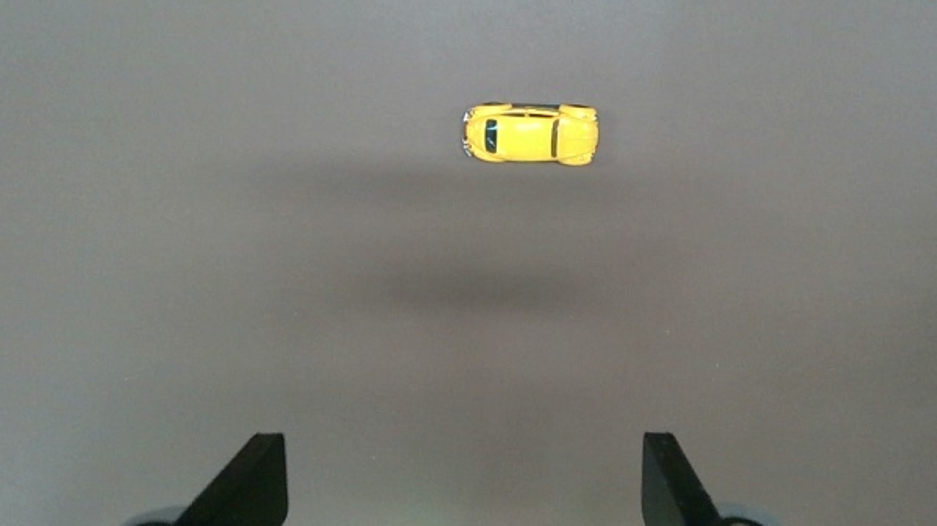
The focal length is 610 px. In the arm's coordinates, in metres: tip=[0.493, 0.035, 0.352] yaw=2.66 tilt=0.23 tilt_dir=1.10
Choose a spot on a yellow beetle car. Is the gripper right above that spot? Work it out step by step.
Yellow beetle car: pixel (502, 133)
Going straight down, the gripper lands at: (488, 159)
Gap right in the picture ≈ 0.011 m
Gap up in the picture ≈ 0.023 m
Picture right, in the arm's axes = (cos(yaw), sin(yaw)) = (cos(2.66), sin(2.66)) = (-0.886, 0.463)
Picture up, in the arm's axes = (-sin(yaw), cos(yaw)) = (-0.463, -0.886)
Move = gap right · picture right + gap up · picture up = 0.011 · (-0.886, 0.463) + 0.023 · (-0.463, -0.886) = (-0.020, -0.015) m
Goal = tip + move = (0.493, 0.035) + (-0.020, -0.015) = (0.473, 0.020) m
Length of the move = √((-0.020)² + (-0.015)²) = 0.025 m
Lined up (within 0.02 m)? 0.025 ≥ 0.02, so no
